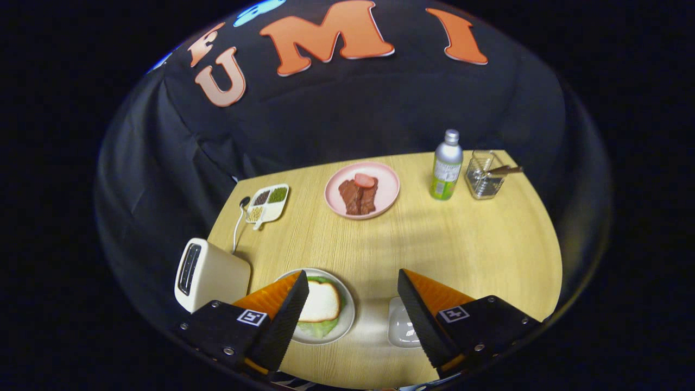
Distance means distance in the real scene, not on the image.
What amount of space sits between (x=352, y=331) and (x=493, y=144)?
0.819 metres

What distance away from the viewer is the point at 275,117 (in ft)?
1.954

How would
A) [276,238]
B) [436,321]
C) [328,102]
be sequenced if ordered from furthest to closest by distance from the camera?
1. [328,102]
2. [276,238]
3. [436,321]

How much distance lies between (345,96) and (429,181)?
409mm

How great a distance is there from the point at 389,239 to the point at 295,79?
63.1cm

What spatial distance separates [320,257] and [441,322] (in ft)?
1.198

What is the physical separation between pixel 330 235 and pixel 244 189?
558 millimetres

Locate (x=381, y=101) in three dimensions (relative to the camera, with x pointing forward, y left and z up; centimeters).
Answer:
(48.0, -9.3, 37.4)

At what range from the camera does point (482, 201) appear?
1.245 ft

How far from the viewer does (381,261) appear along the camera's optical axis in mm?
353

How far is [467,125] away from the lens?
0.474 meters

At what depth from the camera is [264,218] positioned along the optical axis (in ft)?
1.662

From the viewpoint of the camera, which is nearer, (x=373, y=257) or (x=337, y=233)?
(x=373, y=257)

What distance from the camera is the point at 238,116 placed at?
59.8cm

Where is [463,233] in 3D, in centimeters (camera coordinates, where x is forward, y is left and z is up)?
(34.1, -24.9, -7.9)

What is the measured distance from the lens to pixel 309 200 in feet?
1.780

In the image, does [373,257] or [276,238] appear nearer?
[373,257]

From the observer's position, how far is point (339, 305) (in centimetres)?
29.4

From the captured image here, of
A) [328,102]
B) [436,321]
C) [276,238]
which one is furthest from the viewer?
[328,102]

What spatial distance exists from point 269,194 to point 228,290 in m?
0.402

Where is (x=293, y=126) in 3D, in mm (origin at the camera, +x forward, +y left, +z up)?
(629, 240, 353)

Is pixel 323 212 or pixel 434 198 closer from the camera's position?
pixel 434 198

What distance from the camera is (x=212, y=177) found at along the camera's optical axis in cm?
82.9
